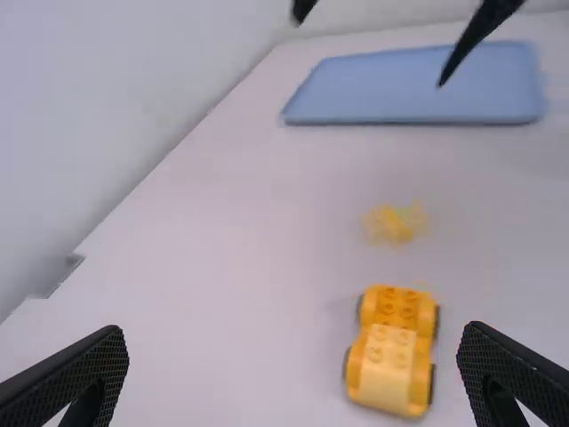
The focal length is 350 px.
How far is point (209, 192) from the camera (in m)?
0.49
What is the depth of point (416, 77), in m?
0.60
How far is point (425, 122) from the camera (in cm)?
49.3
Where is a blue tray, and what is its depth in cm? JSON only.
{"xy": [409, 84], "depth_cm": 58.7}
